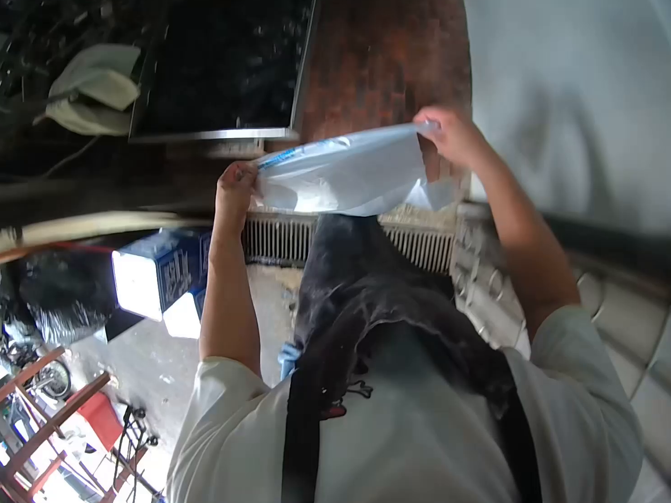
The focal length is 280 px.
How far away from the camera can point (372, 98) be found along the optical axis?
3.700 ft

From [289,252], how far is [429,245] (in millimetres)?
750

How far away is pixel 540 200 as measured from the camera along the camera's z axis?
58.3cm

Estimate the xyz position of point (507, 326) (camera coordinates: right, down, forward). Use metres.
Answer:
(0.529, 0.232, 0.723)

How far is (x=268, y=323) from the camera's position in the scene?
155.4cm

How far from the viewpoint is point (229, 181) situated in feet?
1.469

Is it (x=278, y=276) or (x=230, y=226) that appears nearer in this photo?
(x=230, y=226)

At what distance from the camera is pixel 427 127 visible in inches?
15.36

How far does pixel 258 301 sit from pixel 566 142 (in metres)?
1.573

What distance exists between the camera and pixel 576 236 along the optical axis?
40.1cm

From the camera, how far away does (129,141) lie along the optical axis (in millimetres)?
726

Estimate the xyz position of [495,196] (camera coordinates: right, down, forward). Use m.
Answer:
(0.224, -0.078, 0.342)

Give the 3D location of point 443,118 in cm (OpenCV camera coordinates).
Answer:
(15.7, -19.7, 35.7)

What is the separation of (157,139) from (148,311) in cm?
62.5

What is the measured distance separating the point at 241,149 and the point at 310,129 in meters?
0.473

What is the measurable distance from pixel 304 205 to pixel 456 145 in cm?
33.7

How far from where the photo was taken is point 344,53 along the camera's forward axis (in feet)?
3.603

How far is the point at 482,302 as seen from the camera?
2.959 feet

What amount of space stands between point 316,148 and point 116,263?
2.995 feet
